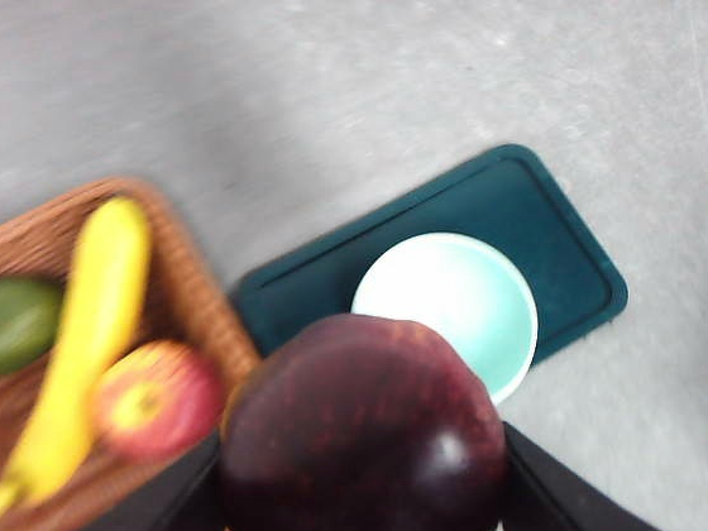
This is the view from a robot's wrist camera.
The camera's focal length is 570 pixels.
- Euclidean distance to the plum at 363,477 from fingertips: 0.031 metres
